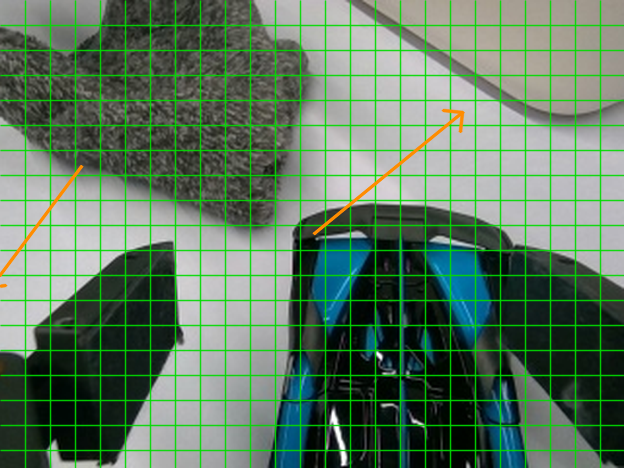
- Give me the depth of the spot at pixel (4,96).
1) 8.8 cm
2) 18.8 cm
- 2) 18.8 cm
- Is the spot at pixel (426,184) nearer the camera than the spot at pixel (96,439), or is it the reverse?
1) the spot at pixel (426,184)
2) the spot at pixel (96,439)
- 2) the spot at pixel (96,439)
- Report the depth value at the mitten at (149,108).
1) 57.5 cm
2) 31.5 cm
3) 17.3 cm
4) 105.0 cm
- 3) 17.3 cm
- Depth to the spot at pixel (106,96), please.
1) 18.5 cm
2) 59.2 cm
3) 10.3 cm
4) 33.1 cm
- 1) 18.5 cm
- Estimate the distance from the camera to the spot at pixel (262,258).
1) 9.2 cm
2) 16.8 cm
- 2) 16.8 cm
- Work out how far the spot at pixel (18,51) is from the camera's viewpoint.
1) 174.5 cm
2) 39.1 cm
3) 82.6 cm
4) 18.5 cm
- 4) 18.5 cm
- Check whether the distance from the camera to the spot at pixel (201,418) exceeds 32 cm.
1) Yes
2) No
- 2) No
